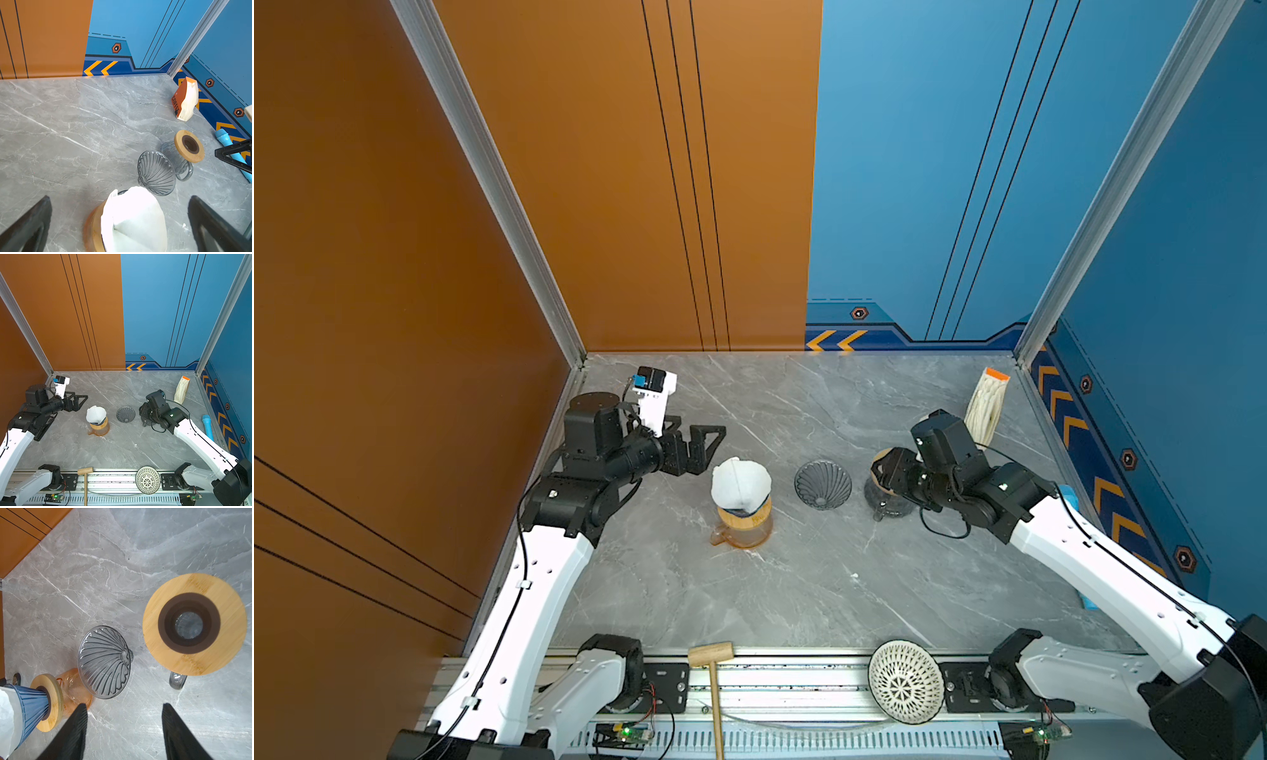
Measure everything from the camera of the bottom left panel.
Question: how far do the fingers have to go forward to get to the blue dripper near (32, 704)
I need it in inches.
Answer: Approximately 3.8 inches.

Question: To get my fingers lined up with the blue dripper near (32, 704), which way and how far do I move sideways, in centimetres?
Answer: 15.2 centimetres left or so.

